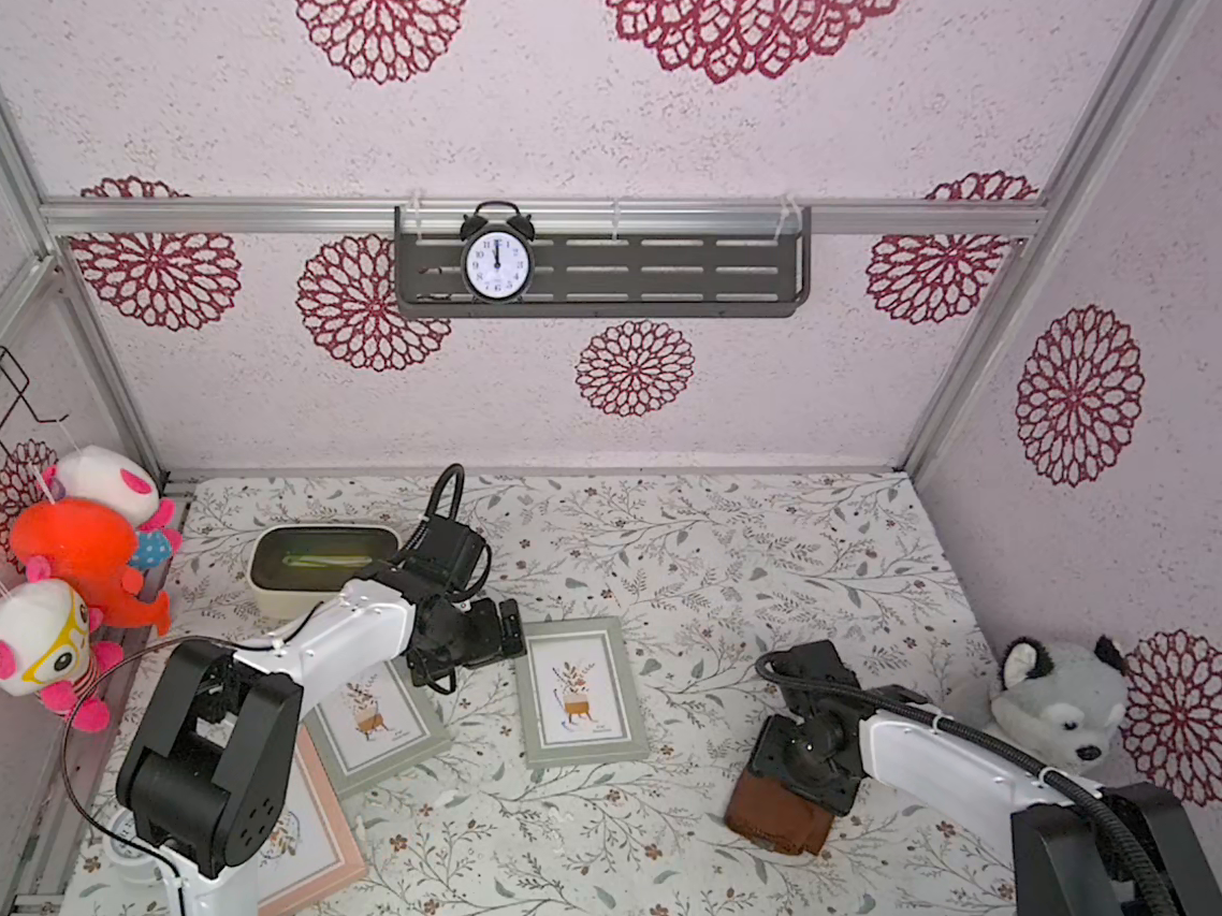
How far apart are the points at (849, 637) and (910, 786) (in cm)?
47.6
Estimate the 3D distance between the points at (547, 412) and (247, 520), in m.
0.477
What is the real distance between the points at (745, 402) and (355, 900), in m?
0.860
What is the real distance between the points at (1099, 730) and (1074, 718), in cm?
2.4
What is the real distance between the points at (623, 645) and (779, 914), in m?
0.351
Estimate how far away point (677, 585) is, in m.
1.104
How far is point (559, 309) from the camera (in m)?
0.955
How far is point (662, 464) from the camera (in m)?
1.277
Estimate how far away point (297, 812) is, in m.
0.889
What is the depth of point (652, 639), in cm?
105.2
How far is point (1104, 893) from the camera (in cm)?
44.2
